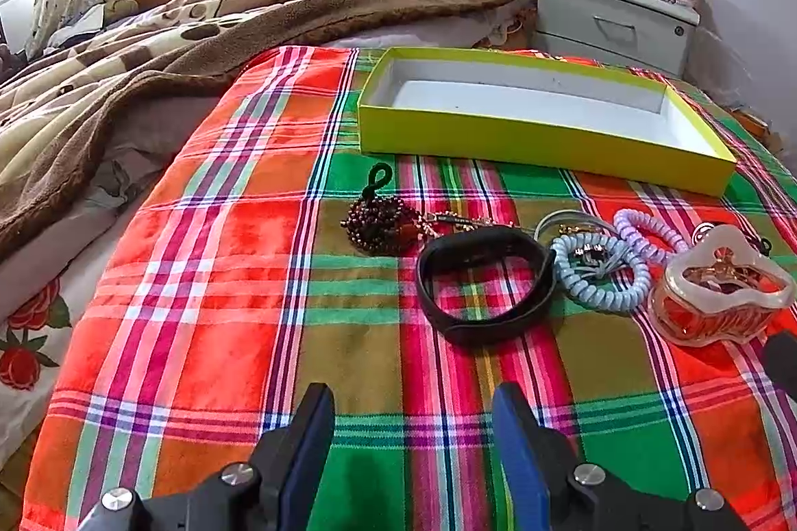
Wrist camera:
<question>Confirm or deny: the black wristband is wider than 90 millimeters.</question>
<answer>no</answer>
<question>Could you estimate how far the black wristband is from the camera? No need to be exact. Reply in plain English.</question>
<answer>It's about 193 millimeters away.</answer>
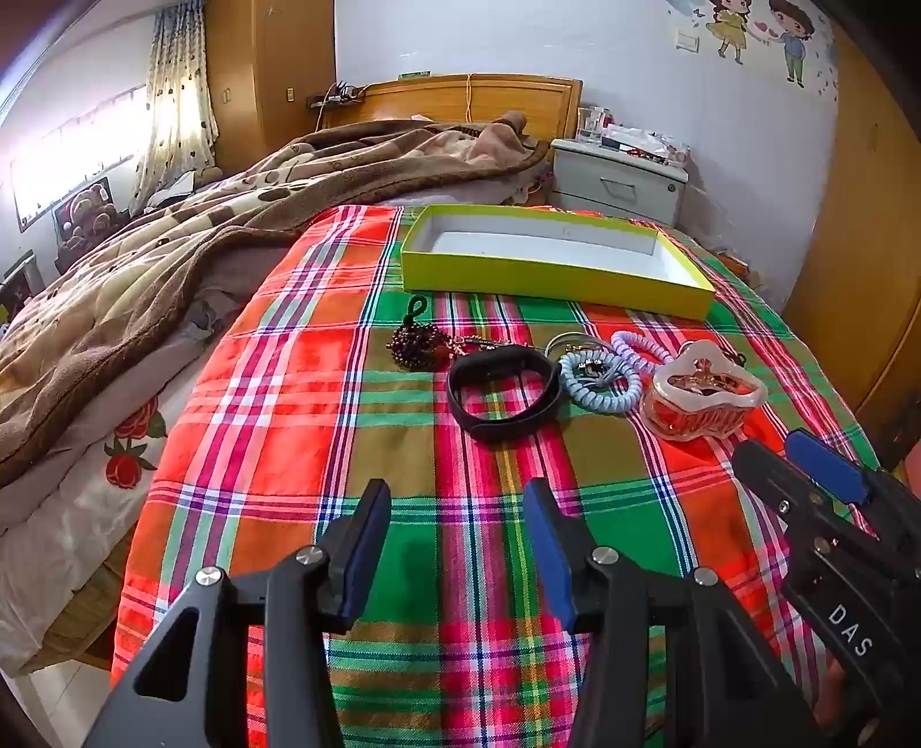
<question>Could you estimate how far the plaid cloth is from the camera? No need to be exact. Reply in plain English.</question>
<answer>It's about 188 millimeters away.</answer>
